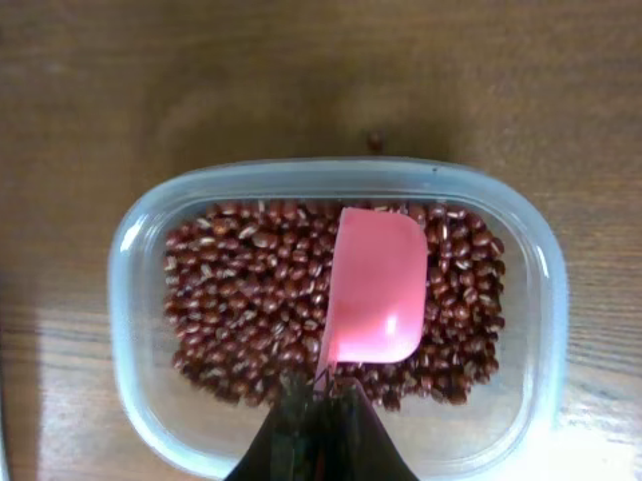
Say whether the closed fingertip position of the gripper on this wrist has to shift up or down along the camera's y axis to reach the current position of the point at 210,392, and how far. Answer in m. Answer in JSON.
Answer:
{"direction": "down", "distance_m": 0.032}

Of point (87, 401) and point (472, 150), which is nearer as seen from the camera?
point (472, 150)

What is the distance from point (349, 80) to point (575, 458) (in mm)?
219

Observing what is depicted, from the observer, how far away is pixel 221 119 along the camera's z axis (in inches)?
8.93

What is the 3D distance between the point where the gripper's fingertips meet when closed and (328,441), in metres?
0.029

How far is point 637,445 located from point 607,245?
100 millimetres

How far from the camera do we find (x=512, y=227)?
141mm

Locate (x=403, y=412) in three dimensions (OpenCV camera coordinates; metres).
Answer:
(0.043, 0.090, 0.225)

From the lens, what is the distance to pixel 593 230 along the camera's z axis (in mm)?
199

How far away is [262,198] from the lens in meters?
0.169

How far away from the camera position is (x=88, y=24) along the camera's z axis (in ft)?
0.772

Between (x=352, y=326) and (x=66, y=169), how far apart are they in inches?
8.30

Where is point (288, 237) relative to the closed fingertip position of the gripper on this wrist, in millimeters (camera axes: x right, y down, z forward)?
(-15, -36, 80)

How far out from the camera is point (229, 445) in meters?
0.173

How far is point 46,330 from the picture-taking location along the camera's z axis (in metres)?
0.261

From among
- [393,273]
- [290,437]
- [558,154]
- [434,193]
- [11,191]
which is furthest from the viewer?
[11,191]

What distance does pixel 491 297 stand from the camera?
169mm

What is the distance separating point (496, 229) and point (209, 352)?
0.422 ft

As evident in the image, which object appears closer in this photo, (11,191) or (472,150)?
(472,150)

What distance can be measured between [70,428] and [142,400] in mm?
139

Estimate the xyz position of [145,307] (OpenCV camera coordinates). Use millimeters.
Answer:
(-69, 27, 172)

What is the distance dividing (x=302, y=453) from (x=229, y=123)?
0.633ft

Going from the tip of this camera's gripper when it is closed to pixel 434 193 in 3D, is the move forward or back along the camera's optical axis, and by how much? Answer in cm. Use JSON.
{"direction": "forward", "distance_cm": 4.9}

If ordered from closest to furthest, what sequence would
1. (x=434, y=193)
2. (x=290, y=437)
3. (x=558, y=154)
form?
(x=290, y=437)
(x=434, y=193)
(x=558, y=154)

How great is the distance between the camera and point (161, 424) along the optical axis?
0.170m

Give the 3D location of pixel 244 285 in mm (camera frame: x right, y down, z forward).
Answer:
(-31, 18, 179)

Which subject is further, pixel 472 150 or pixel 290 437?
pixel 472 150
